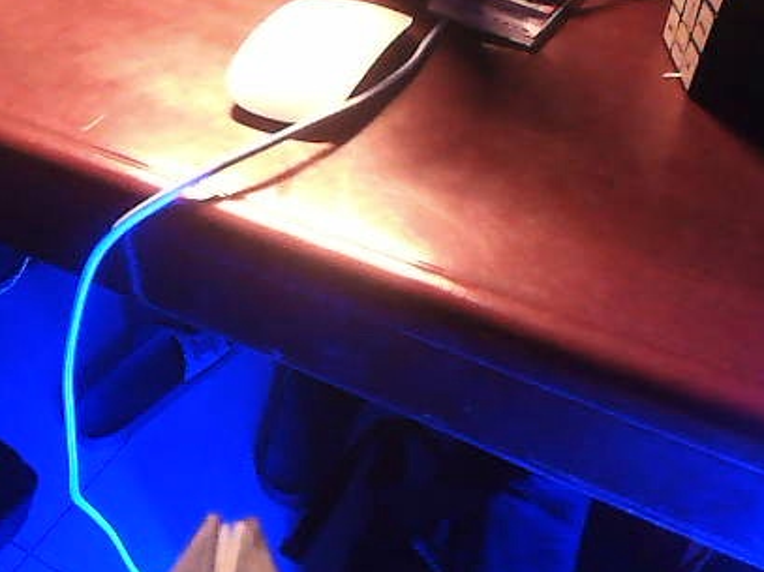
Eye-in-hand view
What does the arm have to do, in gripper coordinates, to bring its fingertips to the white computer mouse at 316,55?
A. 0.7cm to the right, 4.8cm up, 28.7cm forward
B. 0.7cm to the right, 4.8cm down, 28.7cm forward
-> B.
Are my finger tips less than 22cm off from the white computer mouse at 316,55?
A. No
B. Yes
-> A.
